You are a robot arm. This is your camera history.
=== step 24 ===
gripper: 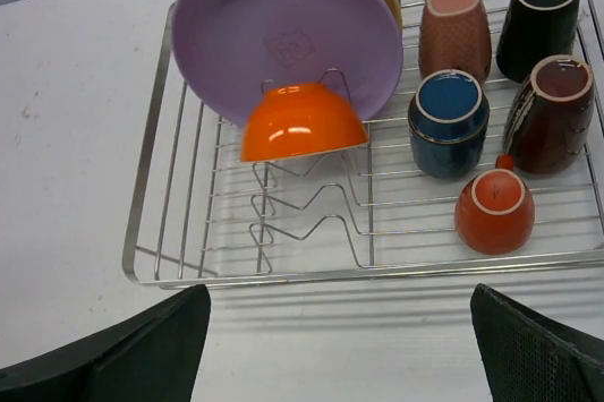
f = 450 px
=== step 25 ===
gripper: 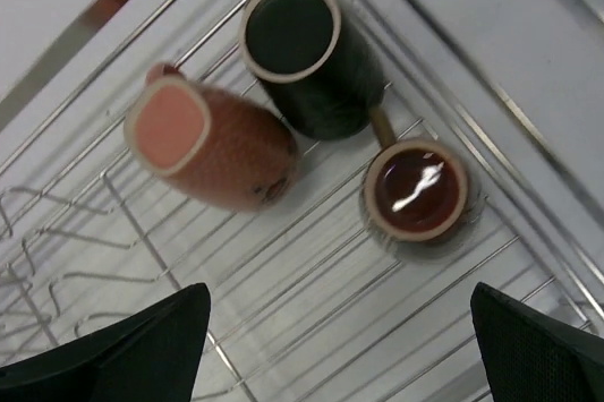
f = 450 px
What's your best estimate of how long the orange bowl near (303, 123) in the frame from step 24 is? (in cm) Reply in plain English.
Based on the photo, the length of the orange bowl near (303, 123) in the frame from step 24 is estimated at 9.3 cm.
